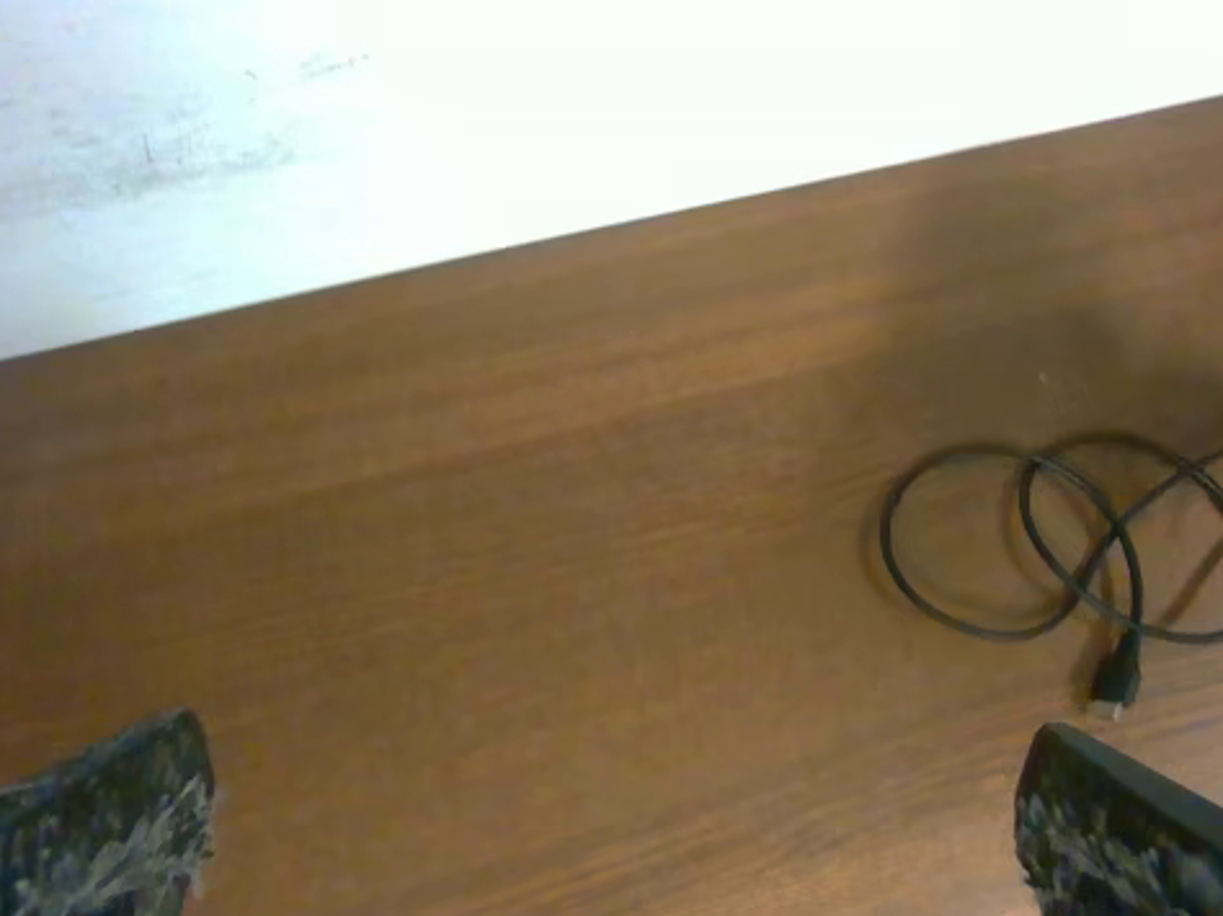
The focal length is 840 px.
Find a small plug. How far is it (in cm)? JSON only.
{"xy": [1113, 692], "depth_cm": 46.6}
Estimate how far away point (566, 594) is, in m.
0.49
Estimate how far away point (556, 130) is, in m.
0.51
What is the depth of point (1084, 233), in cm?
60.2
